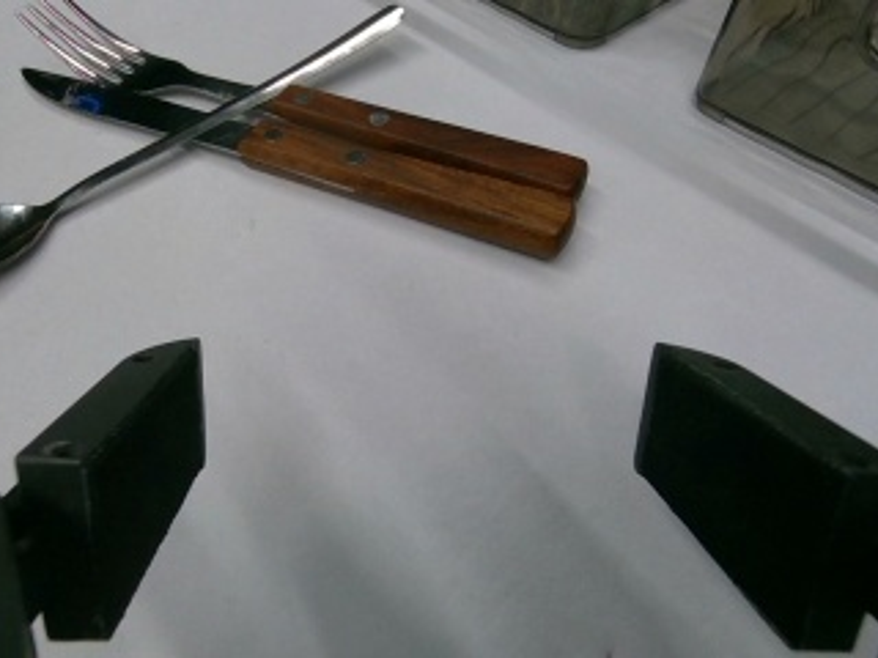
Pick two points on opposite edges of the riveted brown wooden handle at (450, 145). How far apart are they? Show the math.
Physical size: about 9.7 cm
Edges: (271, 100), (585, 179)
Size in the image = sqrt((585 - 271)^2 + (179 - 100)^2) = 324 px
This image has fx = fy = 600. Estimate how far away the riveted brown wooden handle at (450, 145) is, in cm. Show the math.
Depth = focal length * physical size / size in the image = 600 * 9.7 / 324 = 18.0 cm
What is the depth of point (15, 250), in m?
0.16
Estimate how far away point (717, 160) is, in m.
0.17
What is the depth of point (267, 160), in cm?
17.4
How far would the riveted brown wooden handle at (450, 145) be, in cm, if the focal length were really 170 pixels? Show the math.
Depth = focal length * physical size / size in the image = 170 * 9.7 / 324 = 5.1 cm
